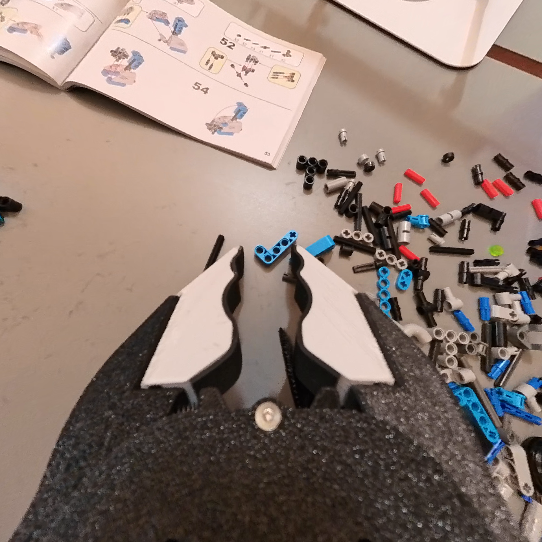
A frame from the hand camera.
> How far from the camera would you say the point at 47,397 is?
Maybe 133 mm.
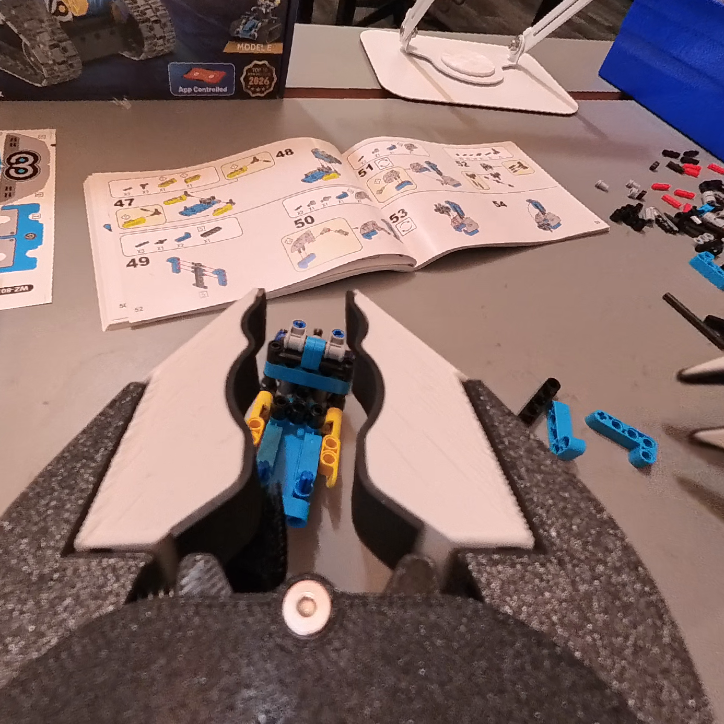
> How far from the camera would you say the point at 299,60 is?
Maybe 408 mm.
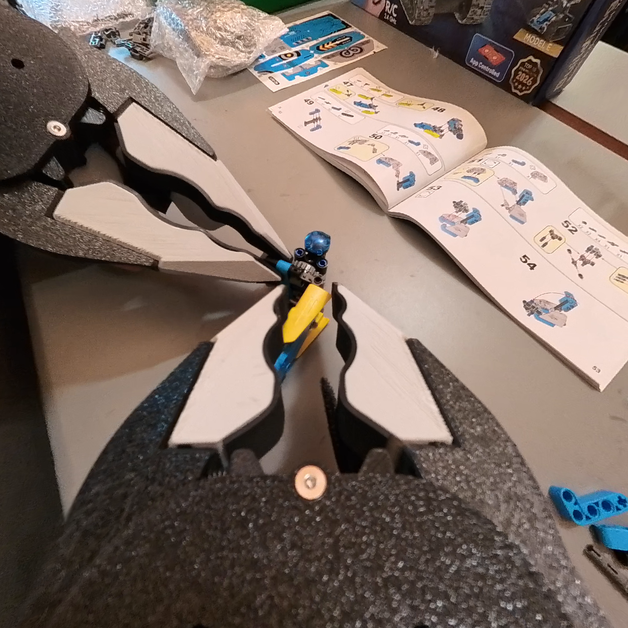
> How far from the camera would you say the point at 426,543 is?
Maybe 44 mm.
